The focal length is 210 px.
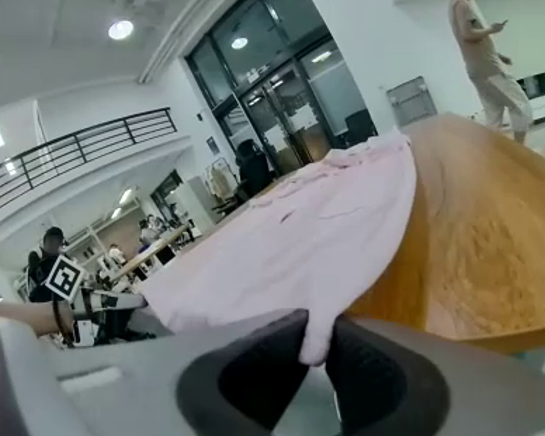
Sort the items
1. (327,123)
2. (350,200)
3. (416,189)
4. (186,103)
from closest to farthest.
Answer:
(416,189)
(350,200)
(327,123)
(186,103)

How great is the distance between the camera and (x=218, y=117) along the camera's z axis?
5.348 metres

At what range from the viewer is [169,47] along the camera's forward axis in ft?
14.237

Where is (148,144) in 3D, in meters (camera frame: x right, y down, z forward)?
(-3.140, -1.761, 4.918)

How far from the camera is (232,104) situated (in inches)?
195.12

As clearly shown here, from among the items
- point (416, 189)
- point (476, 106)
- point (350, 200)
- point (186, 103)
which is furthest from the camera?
point (186, 103)

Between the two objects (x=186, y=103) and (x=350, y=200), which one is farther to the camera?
(x=186, y=103)

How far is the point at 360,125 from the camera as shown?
3486 millimetres

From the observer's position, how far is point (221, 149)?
5382 mm

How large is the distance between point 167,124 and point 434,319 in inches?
271.72

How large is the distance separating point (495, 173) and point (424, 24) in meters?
3.963

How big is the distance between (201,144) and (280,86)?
2709 mm

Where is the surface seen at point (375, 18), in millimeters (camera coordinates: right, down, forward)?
(1490, -3237, 2321)

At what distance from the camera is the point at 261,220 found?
55.7cm

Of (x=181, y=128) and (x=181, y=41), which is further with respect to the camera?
(x=181, y=128)

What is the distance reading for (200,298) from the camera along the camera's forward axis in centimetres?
33.5

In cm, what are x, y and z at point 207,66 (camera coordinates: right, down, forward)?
(-187.1, -387.8, 485.4)

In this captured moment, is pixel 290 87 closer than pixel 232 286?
No

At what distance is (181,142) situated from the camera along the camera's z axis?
5663 millimetres

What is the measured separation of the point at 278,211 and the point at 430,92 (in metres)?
3.689

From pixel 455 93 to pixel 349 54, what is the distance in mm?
1933

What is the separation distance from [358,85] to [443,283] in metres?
4.018

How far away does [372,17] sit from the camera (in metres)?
2.328
